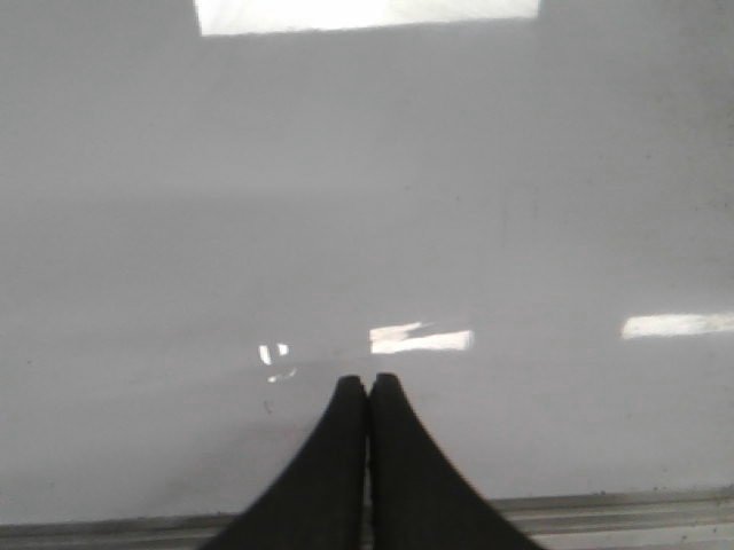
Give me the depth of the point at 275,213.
Roughly 147 mm

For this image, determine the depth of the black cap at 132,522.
No black cap in view

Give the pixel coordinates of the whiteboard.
367,206

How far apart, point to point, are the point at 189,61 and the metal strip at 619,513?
Roughly 162 mm

